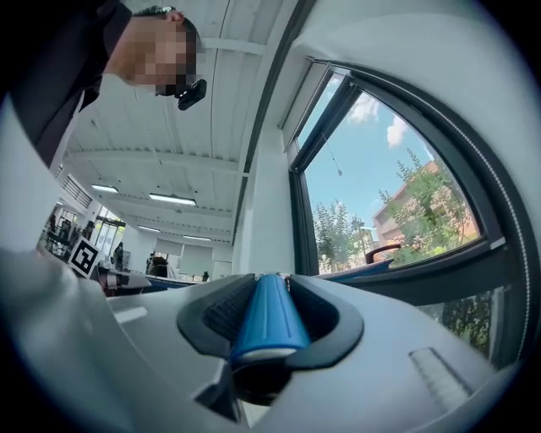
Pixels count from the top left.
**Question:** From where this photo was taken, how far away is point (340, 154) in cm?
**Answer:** Around 67 centimetres

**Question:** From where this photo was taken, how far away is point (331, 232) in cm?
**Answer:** Around 68 centimetres

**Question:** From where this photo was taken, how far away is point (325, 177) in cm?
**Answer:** Around 78 centimetres

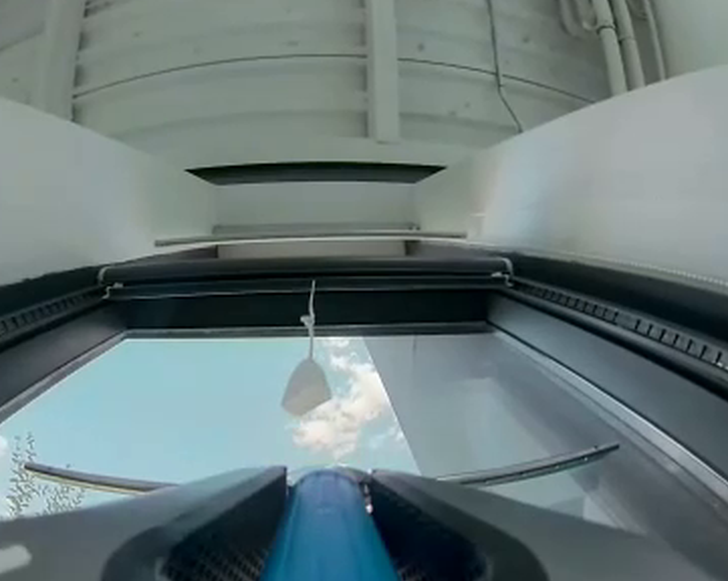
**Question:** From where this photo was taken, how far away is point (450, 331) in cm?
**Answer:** Around 52 centimetres

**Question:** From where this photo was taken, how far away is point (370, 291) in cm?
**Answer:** Around 45 centimetres

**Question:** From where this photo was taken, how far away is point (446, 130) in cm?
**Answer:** Around 147 centimetres

